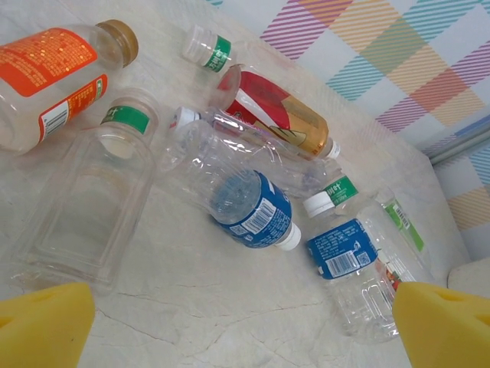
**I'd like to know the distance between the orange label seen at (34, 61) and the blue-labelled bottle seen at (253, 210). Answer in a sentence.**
Going straight from the orange label seen at (34, 61) to the blue-labelled bottle seen at (253, 210) covers 0.179m.

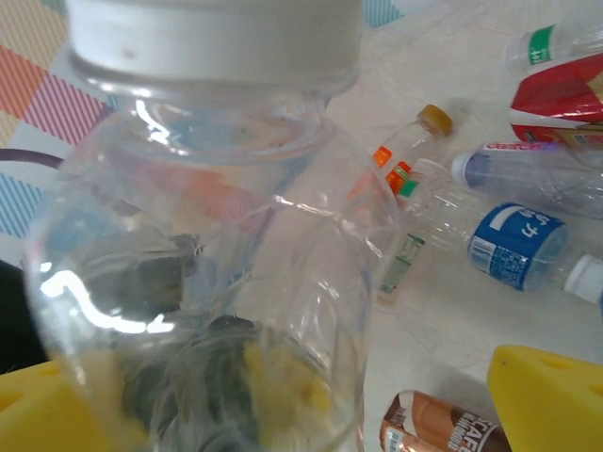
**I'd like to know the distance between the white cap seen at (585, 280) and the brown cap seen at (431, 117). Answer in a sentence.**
Going straight from the white cap seen at (585, 280) to the brown cap seen at (431, 117) covers 0.241m.

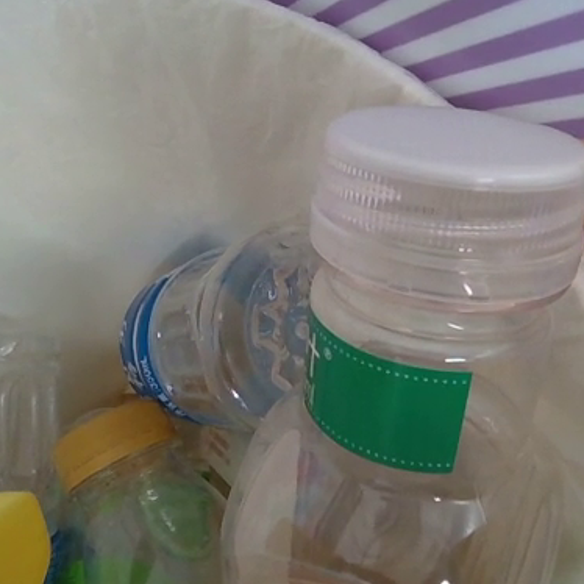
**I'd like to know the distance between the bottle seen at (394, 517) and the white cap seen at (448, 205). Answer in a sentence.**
Going straight from the bottle seen at (394, 517) to the white cap seen at (448, 205) covers 0.053m.

